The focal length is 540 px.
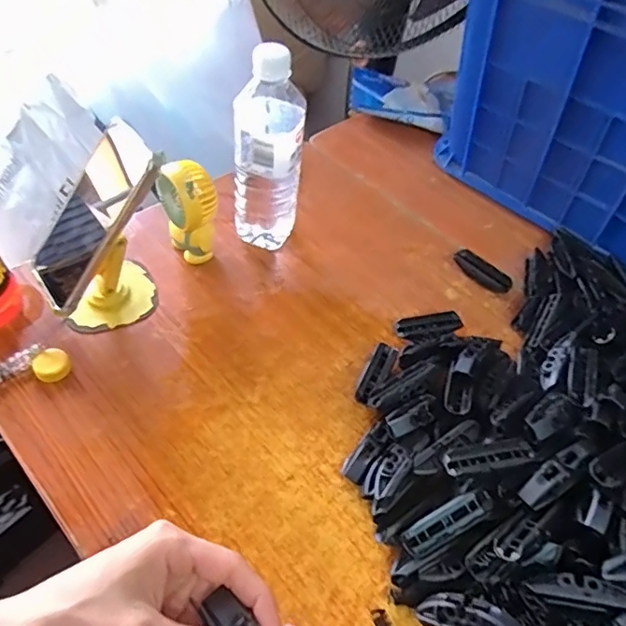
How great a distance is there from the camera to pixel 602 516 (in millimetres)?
381

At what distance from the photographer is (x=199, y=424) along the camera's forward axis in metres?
0.466

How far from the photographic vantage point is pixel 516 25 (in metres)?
0.539

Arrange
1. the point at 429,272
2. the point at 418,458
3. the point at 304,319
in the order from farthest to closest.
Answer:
1. the point at 429,272
2. the point at 304,319
3. the point at 418,458

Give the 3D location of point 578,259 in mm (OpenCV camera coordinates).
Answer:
(312, -63, 630)

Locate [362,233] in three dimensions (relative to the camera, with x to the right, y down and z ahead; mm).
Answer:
(59, -96, 648)

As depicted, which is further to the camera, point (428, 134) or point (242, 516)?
point (428, 134)

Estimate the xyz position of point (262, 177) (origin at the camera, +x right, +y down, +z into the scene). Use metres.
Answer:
(-0.051, -0.136, 0.543)

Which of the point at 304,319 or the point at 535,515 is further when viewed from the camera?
the point at 304,319

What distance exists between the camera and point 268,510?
1.397 ft

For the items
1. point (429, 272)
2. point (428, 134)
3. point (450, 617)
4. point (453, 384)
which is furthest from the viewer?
point (428, 134)

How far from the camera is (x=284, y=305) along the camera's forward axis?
22.32 inches

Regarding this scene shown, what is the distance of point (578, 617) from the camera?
1.137ft

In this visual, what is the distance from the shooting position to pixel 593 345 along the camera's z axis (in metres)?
0.508

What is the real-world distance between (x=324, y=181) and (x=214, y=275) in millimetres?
212

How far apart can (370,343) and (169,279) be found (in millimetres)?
222

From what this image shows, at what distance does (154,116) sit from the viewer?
100.3 cm

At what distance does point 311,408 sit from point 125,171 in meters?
0.284

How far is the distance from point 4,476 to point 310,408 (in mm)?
483

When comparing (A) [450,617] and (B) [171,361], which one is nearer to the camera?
(A) [450,617]

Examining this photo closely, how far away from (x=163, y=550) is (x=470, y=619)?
21.6cm

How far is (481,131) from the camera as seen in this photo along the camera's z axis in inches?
25.89

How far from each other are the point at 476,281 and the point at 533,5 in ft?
0.907
